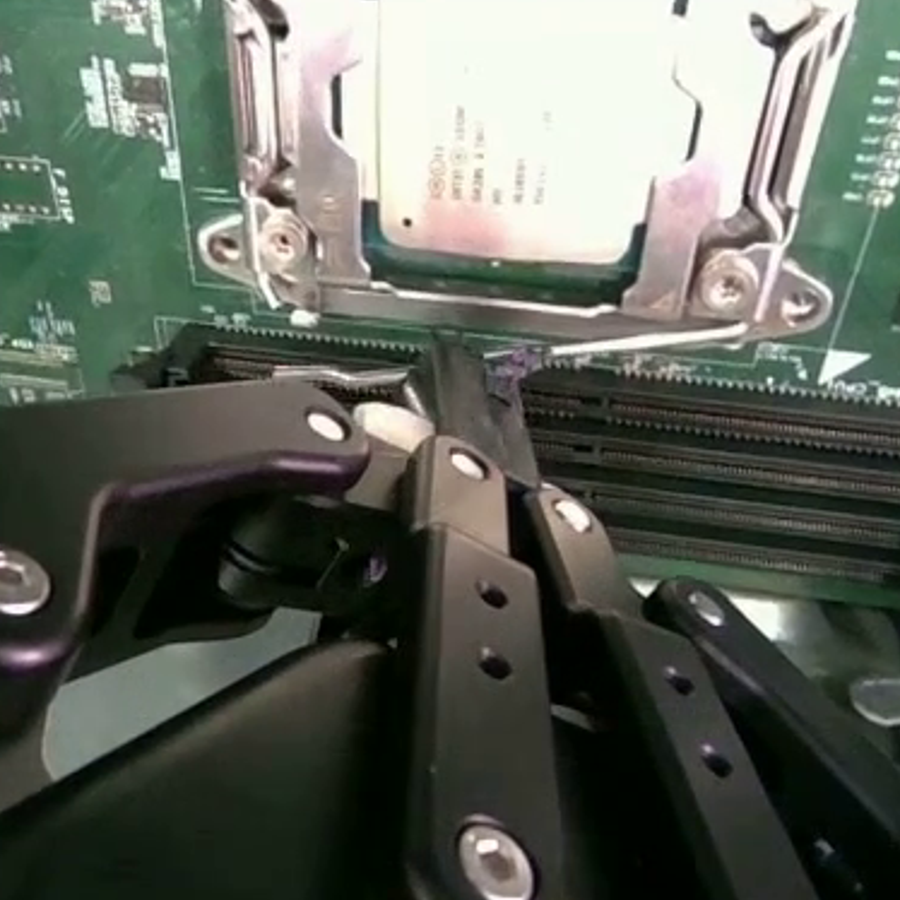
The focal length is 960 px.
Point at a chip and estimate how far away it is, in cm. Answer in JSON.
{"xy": [520, 104], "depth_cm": 13.1}
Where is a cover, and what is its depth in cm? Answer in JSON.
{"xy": [713, 155], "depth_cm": 13.1}
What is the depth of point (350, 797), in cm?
7.1
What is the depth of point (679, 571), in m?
0.183
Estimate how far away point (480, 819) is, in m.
0.065
